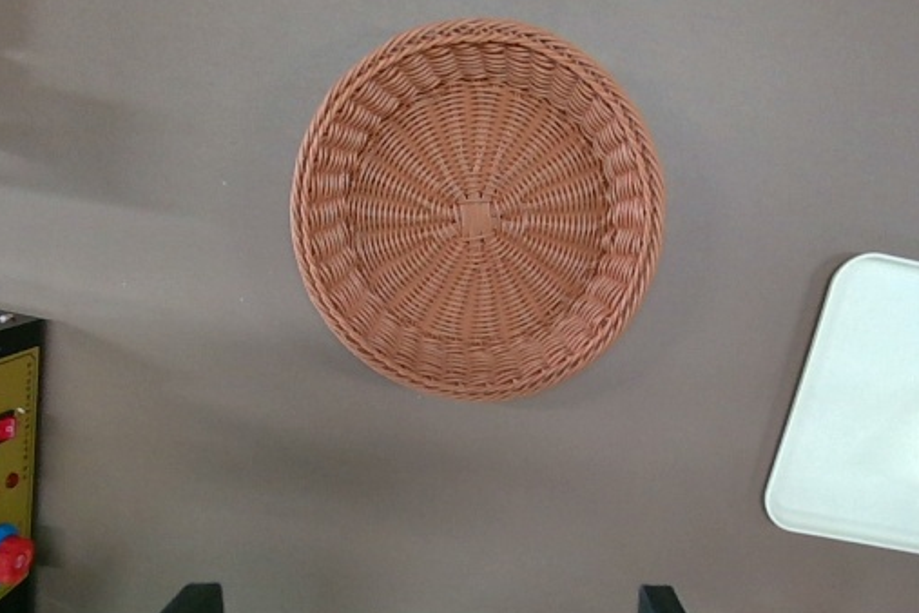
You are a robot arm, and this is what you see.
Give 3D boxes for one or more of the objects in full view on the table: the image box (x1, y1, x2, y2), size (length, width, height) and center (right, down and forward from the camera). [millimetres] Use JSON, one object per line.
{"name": "round wicker basket", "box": [290, 20, 663, 401], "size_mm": [284, 283, 59], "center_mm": [16, -71, 588]}

